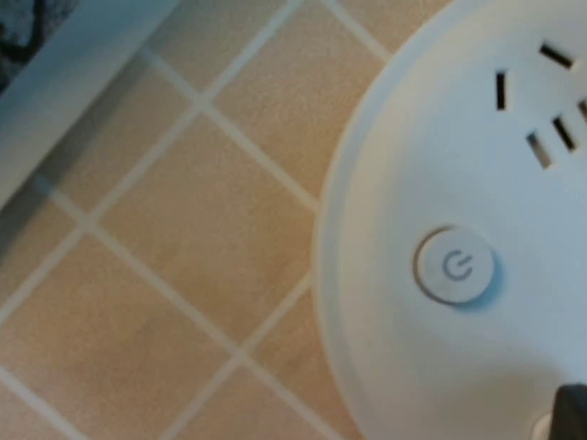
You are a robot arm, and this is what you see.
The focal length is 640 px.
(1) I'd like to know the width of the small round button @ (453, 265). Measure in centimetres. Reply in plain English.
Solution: The small round button @ (453, 265) is roughly 1.6cm across.
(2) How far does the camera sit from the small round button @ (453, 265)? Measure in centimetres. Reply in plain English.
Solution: The camera's distance to the small round button @ (453, 265) comes out to 12.8cm.
